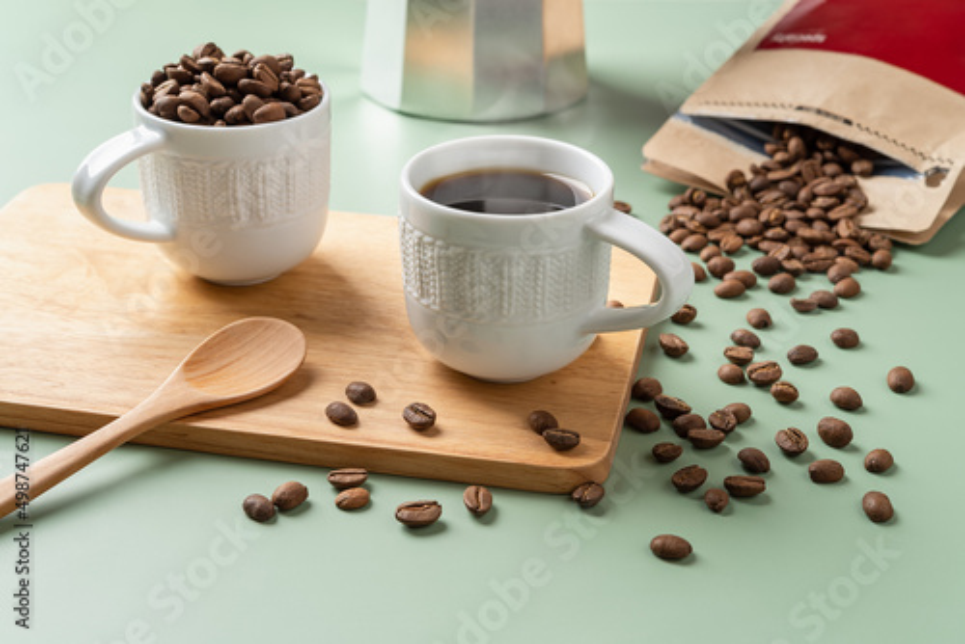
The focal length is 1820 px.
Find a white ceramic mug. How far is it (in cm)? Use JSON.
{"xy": [523, 263], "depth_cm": 70.5}
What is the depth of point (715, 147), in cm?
97.3
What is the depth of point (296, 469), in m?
0.72
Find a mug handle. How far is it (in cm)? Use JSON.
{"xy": [653, 259], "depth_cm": 70.1}
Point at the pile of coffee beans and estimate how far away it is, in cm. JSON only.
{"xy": [230, 89], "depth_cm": 78.3}
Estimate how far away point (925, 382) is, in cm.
78.1
